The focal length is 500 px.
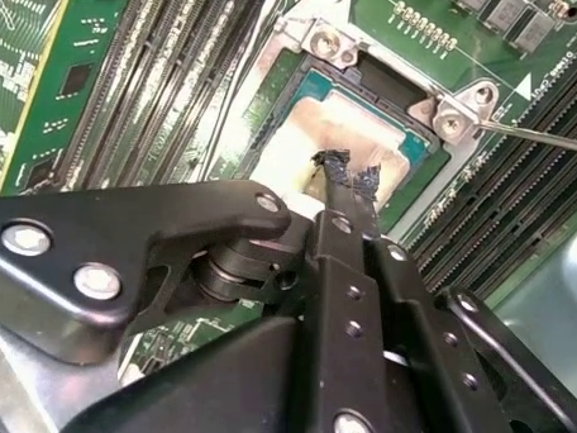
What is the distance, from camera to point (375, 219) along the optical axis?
5.57 inches

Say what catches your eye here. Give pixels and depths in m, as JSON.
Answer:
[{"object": "beige-topped square chip", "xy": [303, 139], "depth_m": 0.158}]

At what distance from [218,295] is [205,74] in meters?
0.077

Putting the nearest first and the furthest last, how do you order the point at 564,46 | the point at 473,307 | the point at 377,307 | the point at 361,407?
the point at 361,407, the point at 377,307, the point at 473,307, the point at 564,46

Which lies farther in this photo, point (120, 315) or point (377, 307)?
point (377, 307)

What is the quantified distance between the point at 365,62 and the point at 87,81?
3.27 inches

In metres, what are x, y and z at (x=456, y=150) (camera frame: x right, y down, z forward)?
(0.055, -0.022, 0.164)

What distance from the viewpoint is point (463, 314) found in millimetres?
111

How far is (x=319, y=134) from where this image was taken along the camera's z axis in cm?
15.7

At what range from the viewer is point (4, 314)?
6.7 centimetres

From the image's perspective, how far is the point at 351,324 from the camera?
8.3 cm

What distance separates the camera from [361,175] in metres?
0.159

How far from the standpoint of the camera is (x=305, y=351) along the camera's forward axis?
76 millimetres

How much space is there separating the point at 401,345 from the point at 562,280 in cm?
11.0

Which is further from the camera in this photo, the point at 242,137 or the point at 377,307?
the point at 242,137

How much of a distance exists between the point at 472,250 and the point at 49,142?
14.6 centimetres

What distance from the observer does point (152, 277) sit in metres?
0.096

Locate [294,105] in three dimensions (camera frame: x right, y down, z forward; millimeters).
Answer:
(2, -34, 154)
